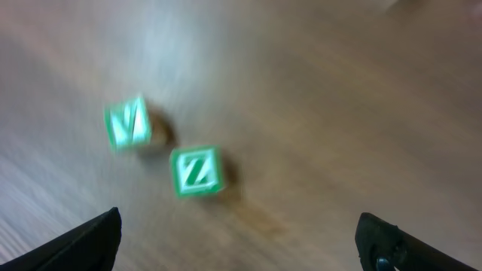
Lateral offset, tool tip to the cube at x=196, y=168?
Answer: Roughly 2.6 centimeters to the left.
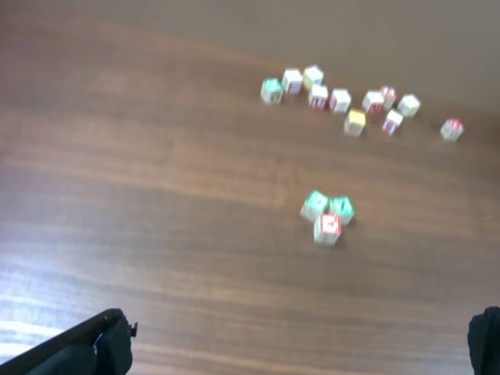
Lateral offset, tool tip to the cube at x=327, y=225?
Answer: Roughly 3.2 centimeters to the right.
